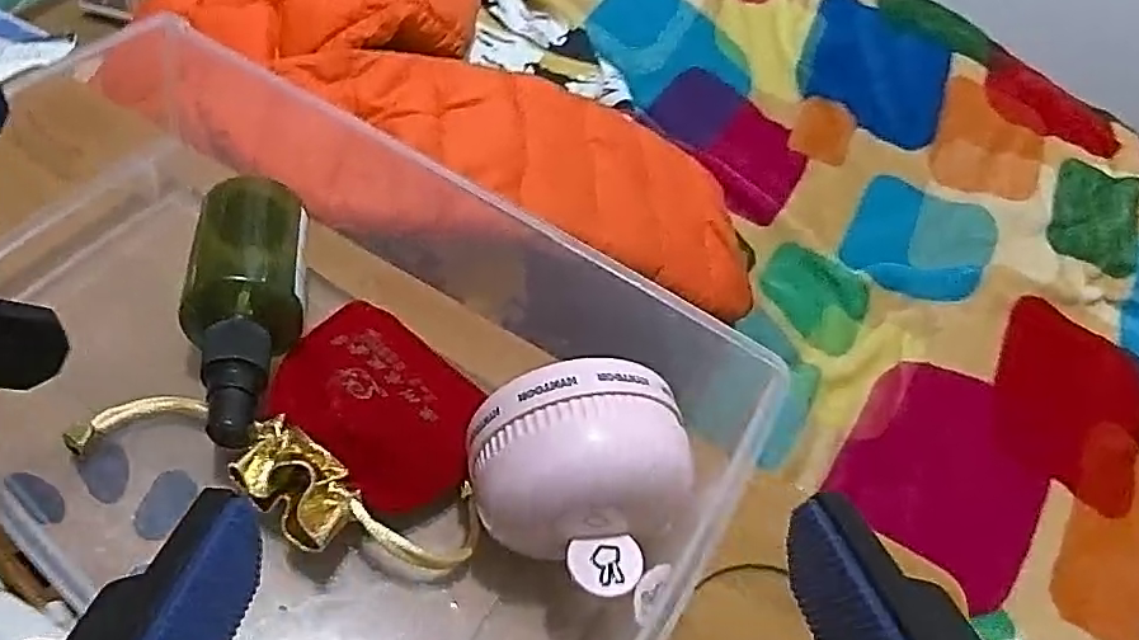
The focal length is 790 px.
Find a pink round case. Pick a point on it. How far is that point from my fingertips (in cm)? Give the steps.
Where the fingertips would meet: pixel (523, 516), depth ≈ 12.9 cm
Pink round case: pixel (578, 451), depth ≈ 19.1 cm
Forward = object depth - fingertip depth = 19.1 - 12.9 = 6.2 cm
Right of the fingertips ≈ 1.4 cm
Down from the fingertips ≈ 0.1 cm
Straight-line distance = √(forward² + right² + down²) = √(6.2² + 1.4² + 0.1²) = 6.4 cm
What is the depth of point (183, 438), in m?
0.233
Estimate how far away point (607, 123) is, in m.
0.432
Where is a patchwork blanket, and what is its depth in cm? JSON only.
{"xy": [959, 239], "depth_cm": 55.8}
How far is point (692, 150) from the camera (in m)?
0.634
